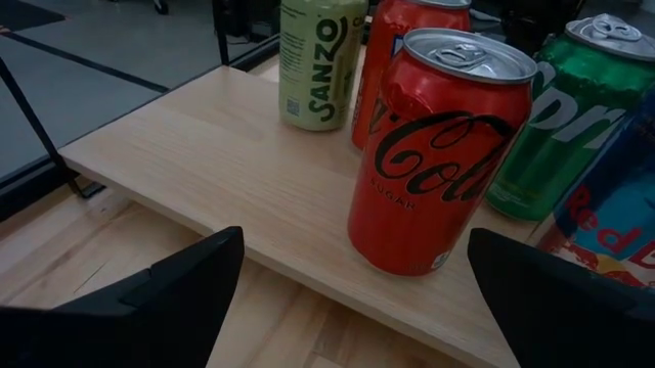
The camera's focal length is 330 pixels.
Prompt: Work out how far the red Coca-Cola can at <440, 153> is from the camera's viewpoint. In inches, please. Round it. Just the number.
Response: 5

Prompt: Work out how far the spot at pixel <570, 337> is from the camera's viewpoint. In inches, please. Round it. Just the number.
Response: 3

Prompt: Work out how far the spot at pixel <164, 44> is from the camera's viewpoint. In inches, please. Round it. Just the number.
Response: 98

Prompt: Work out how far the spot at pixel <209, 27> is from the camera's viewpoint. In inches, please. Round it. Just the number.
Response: 111

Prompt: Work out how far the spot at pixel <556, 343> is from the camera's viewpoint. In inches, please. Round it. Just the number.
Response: 3

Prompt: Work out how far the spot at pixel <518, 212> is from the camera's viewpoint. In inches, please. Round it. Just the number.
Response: 9

